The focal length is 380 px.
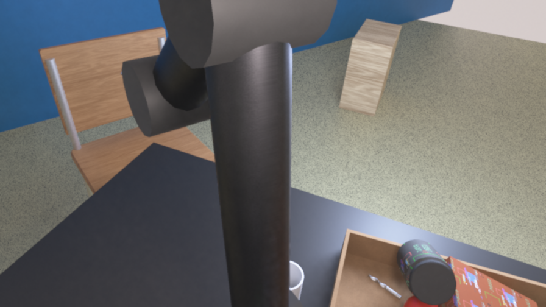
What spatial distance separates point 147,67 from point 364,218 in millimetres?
713

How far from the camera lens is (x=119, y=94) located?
1.43 m

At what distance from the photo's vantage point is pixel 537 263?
5.673ft

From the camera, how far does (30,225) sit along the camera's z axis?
67.09 inches

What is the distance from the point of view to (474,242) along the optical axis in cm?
180.1

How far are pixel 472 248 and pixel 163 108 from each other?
2.758 feet

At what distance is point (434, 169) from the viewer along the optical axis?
2221 mm

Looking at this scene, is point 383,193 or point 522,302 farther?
point 383,193

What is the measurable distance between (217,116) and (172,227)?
653 mm

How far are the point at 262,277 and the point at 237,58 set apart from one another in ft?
0.86

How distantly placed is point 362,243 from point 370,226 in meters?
0.12

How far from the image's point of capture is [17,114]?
87.80 inches

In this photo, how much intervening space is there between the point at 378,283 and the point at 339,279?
13.4 centimetres

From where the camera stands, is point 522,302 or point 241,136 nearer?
point 241,136

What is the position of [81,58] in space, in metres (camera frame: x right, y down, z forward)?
(-0.641, -0.318, 1.275)

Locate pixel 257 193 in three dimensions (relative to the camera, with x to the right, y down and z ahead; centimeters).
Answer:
(-1.6, 4.0, 38.3)

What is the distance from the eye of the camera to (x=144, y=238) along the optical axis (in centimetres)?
90.3

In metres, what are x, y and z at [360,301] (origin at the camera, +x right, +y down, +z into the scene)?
(0.186, 0.314, 0.809)

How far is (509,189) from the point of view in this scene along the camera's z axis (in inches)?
83.62

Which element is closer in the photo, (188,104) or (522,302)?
(188,104)

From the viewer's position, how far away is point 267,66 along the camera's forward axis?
0.32 meters

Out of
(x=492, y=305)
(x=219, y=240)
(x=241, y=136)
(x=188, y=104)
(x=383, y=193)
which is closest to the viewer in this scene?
(x=241, y=136)

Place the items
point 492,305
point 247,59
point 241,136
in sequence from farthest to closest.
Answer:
point 492,305, point 241,136, point 247,59
